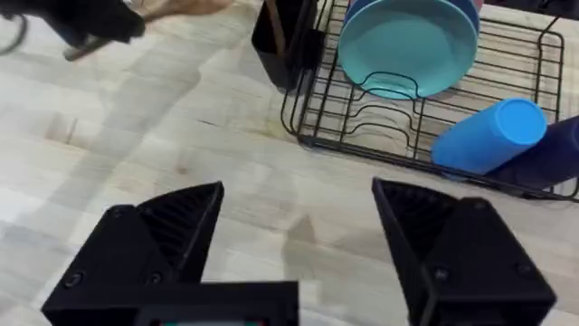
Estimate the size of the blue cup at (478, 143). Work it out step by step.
Physical size: about 13.7 cm
Edge pixels: (440, 164), (541, 111)
Apparent size = sqrt((541 - 440)^2 + (164 - 111)^2) = 114 px
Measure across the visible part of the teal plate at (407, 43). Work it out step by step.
Physical size: about 17.6 cm
Edge pixels: (338, 49), (476, 49)
Apparent size = 476 - 338 = 138 px
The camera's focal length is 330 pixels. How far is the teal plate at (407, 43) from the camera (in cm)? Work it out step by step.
Distance = focal length * physical size / apparent size = 330 * 17.6 / 138 = 42.1 cm
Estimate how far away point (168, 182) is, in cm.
51.0
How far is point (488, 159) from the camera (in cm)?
38.2
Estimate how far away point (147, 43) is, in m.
0.576
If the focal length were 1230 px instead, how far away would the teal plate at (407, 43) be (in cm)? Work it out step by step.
Distance = focal length * physical size / apparent size = 1230 * 17.6 / 138 = 156.9 cm
